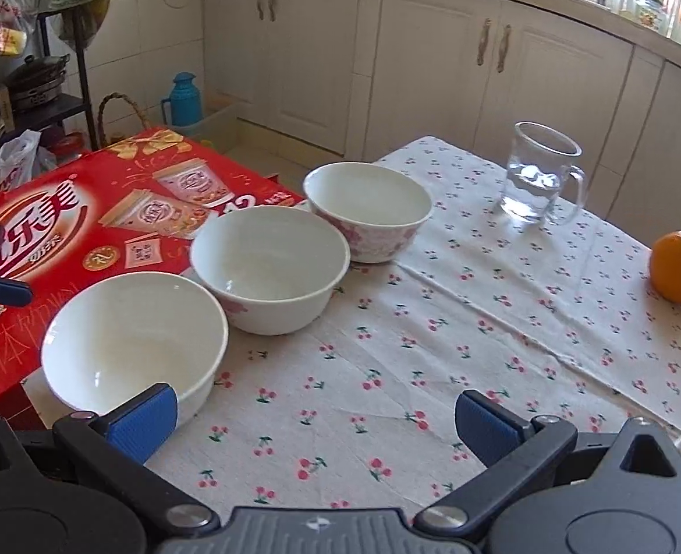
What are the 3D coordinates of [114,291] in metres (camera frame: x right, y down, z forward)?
(-0.147, 0.009, 0.257)

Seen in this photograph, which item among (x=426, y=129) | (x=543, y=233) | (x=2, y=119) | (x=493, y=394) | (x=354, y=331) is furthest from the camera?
(x=426, y=129)

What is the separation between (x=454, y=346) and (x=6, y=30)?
1181mm

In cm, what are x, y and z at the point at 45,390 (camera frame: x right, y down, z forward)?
(-20.3, 7.7, 24.2)

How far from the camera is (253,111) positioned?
1710 mm

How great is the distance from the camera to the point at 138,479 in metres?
0.064

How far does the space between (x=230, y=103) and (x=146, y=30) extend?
493 millimetres

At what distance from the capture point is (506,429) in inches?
4.10

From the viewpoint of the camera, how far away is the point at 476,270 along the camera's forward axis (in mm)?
393

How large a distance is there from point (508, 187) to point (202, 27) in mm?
1683

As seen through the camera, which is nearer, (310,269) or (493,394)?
(493,394)

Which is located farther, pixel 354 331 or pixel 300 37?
pixel 300 37

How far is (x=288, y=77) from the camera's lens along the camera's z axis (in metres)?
1.517

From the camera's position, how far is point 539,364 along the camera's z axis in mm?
313

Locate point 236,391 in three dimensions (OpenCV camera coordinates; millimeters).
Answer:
(-67, 74, 268)

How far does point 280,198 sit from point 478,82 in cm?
91.3

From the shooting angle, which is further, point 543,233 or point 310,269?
point 543,233

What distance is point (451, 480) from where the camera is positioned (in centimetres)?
23.7

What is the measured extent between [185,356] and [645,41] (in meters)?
1.154

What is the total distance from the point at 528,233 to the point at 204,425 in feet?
1.276

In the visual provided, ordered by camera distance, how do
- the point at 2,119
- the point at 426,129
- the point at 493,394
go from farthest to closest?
the point at 426,129
the point at 2,119
the point at 493,394

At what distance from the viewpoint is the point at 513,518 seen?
0.177ft

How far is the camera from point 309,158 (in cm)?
165.3
